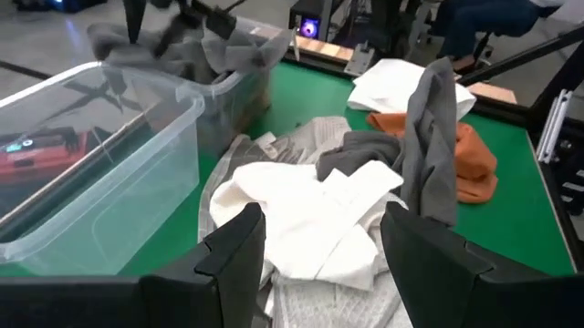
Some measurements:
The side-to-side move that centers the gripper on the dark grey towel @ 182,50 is 18.2 cm left.
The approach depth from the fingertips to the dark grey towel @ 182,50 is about 38.4 cm.
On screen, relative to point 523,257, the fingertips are higher.
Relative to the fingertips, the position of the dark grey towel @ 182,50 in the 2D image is higher.
